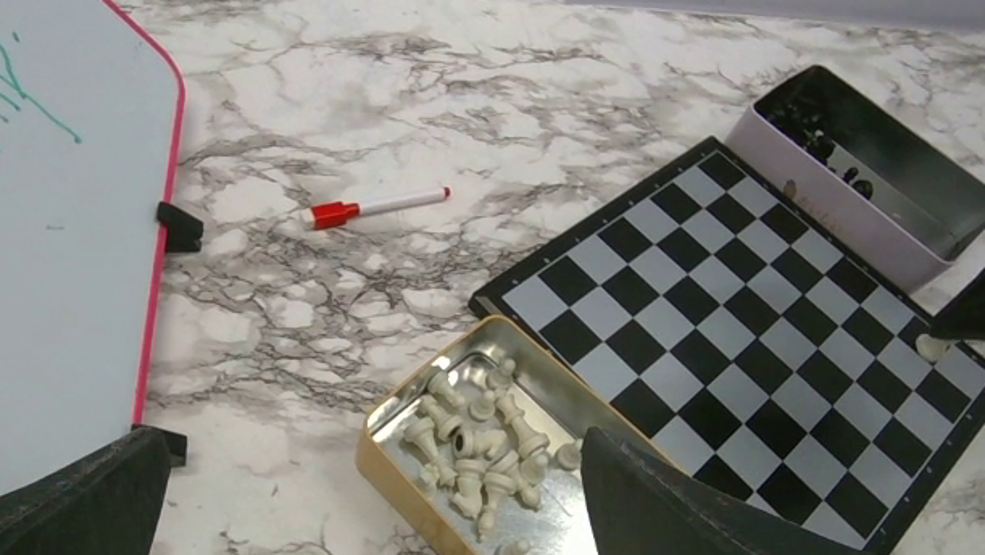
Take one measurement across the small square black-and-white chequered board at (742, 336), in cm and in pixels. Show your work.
True span ≈ 28.3 cm
Edge pixels: (587, 219), (936, 484)
Apparent span = √((936 - 587)² + (484 - 219)²) = 438 px
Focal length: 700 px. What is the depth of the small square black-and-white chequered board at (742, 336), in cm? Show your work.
Depth = focal length × true span / apparent span = 700 × 28.3 / 438 = 45.2 cm
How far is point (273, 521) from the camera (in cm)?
38.1
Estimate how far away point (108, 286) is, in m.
0.380
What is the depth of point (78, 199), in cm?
37.7
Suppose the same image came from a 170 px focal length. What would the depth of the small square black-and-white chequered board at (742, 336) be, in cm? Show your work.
Depth = focal length × true span / apparent span = 170 × 28.3 / 438 = 11.0 cm
